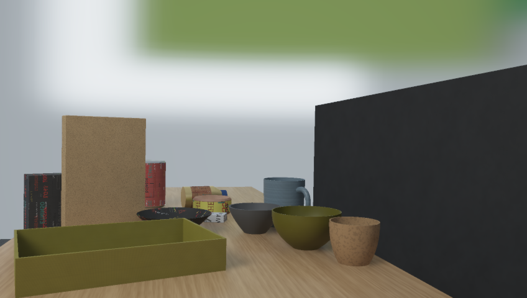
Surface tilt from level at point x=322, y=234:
62°
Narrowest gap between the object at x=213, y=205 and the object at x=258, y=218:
135 mm
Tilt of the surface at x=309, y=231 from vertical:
21°
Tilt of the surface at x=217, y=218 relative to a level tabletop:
90°
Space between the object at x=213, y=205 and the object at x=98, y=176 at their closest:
156 mm
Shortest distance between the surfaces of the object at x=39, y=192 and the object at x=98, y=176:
22 mm
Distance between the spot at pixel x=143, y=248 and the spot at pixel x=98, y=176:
306 mm
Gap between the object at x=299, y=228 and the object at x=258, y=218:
35 mm
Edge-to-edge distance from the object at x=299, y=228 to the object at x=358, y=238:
12 mm
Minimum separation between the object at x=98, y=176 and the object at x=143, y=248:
133 mm
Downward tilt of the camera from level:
1°
